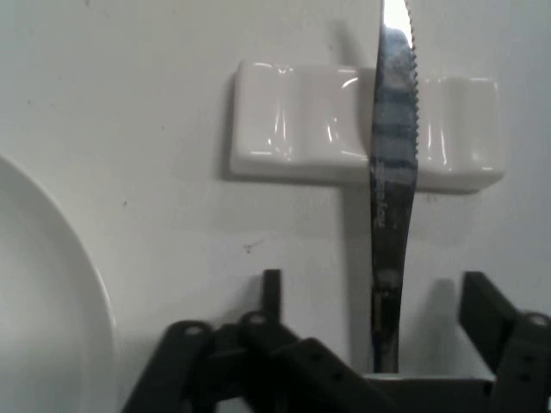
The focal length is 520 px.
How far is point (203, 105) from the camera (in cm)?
19.9
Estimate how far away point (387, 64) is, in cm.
18.3
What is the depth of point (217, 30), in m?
0.202
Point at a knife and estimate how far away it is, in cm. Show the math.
Location: (393, 189)
Endpoints: (370, 186), (415, 186)
Apparent size = 415 - 370 = 45 px
True size ≈ 1.6 cm
Depth = focal length × true size / apparent size = 520 × 1.6 / 45 = 18.5 cm
